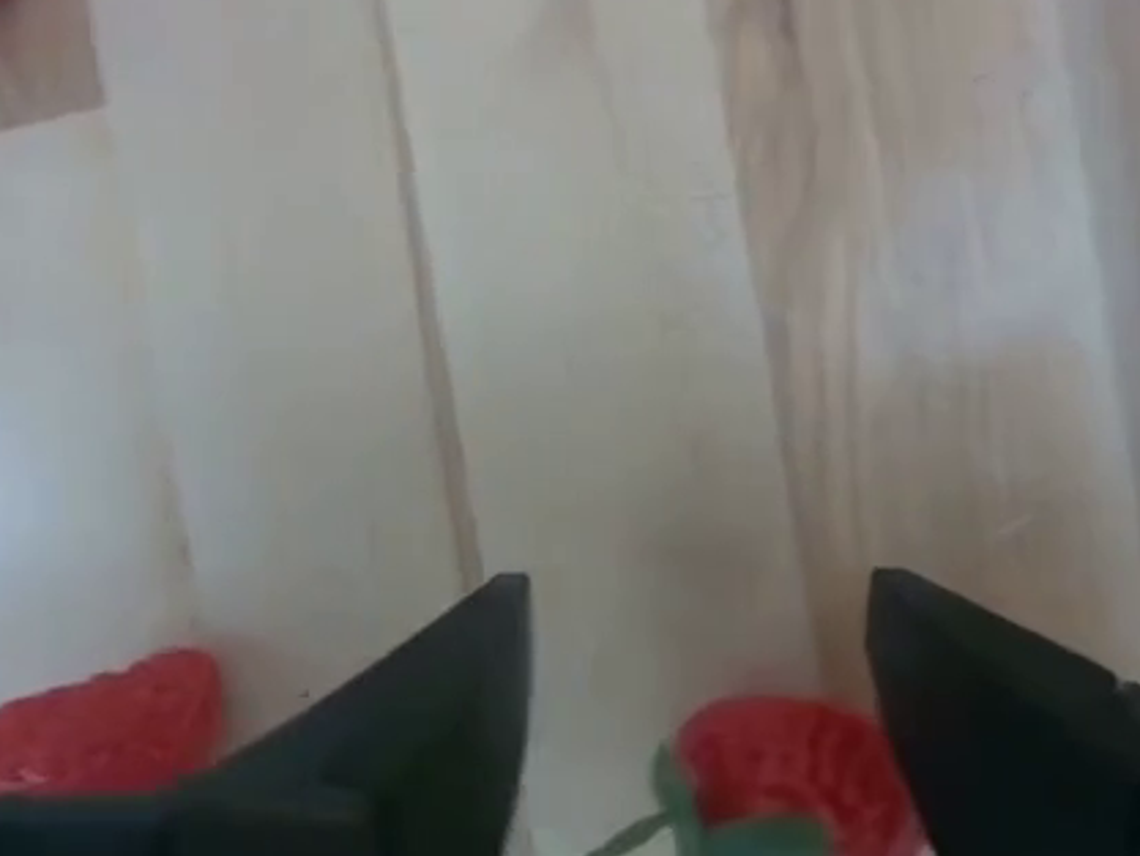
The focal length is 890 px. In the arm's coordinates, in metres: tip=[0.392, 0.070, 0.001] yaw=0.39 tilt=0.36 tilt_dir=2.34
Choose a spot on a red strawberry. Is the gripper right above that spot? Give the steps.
Red strawberry: at (113, 734)
Going straight down, the gripper lands at: (709, 584)
Error right in the image ~ -0.074 m
Error up in the image ~ -0.018 m
Image right, in the arm's axes = (cos(yaw), sin(yaw)) = (cos(0.39), sin(0.39)) = (0.925, 0.380)
Image up, in the arm's axes = (-sin(yaw), cos(yaw)) = (-0.380, 0.925)
Move = error right * image right + error up * image up = -0.074 * (0.925, 0.380) + (-0.018) * (-0.380, 0.925) = (-0.062, -0.045) m
New position = tip + move = (0.392, 0.070) + (-0.062, -0.045) = (0.330, 0.025) m
Distance to move = sqrt((-0.062)**2 + (-0.045)**2) = 0.077 m
Lined up (within 0.02 m)? 0.077 >= 0.02, so no
